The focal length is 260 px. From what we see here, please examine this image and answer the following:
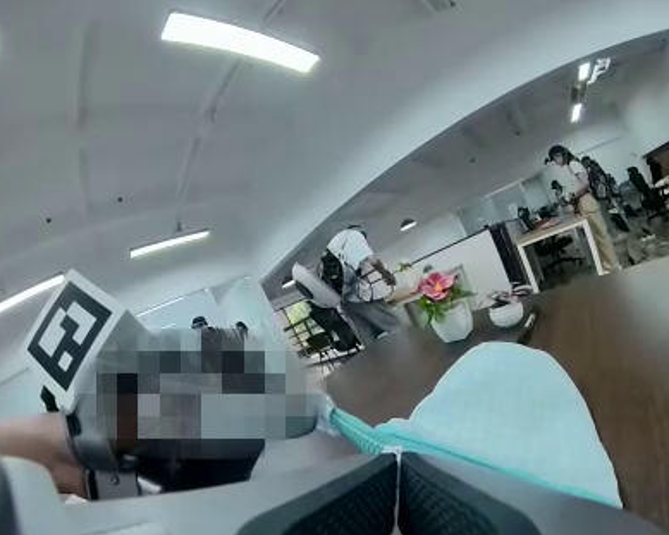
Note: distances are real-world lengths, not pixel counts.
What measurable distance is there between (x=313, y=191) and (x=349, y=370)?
3551mm

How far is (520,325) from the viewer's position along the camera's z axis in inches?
14.00

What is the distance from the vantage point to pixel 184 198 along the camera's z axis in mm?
4206

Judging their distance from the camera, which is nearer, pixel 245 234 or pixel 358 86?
pixel 358 86

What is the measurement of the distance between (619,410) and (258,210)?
17.150ft

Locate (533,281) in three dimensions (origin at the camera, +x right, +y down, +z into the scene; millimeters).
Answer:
(2024, 57, 2178)

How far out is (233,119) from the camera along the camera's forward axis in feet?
10.589

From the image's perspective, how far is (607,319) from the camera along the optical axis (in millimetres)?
217

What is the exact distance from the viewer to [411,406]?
0.298 meters

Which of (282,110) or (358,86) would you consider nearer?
(358,86)

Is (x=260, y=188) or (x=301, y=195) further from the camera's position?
(x=260, y=188)

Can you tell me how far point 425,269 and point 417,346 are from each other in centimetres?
211.2

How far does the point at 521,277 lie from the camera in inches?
87.33

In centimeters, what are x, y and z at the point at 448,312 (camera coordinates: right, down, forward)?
(20.6, 7.8, 43.8)

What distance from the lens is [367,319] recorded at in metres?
2.105

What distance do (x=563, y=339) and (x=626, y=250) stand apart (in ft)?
10.023

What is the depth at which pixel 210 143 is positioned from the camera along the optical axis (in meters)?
3.450
